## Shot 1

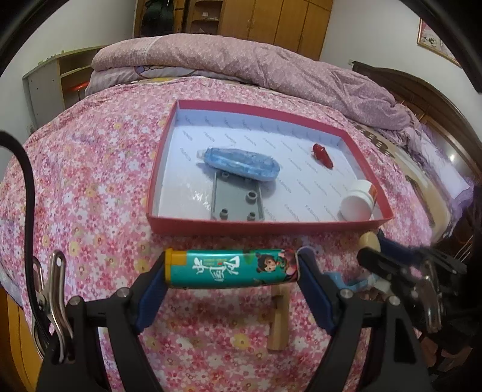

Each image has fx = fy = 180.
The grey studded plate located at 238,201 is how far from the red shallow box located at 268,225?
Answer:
4.1 cm
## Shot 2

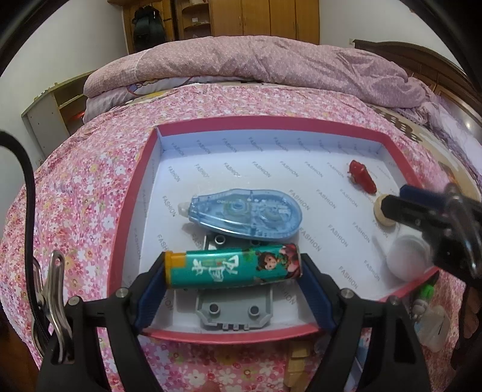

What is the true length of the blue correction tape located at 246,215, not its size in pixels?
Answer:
8.0 cm
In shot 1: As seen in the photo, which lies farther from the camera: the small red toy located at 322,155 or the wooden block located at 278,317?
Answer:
The small red toy
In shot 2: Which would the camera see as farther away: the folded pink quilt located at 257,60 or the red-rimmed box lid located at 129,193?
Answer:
The folded pink quilt
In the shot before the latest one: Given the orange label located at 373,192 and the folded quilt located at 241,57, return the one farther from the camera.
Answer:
The folded quilt
